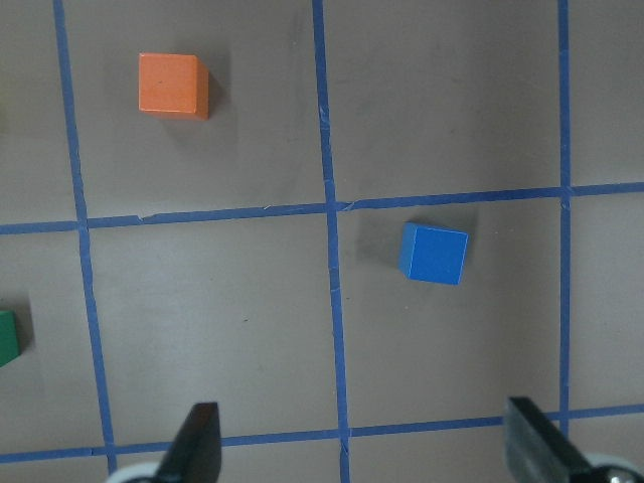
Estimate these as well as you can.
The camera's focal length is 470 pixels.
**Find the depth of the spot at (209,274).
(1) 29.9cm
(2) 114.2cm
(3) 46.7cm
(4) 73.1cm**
(3) 46.7cm

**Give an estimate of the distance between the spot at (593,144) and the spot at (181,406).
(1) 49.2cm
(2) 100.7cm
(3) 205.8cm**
(1) 49.2cm

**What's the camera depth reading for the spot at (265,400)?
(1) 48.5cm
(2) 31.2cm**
(1) 48.5cm

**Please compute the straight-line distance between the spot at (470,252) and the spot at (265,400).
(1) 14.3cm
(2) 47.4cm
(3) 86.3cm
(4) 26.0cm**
(4) 26.0cm

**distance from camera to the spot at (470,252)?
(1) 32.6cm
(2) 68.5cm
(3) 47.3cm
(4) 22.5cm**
(3) 47.3cm

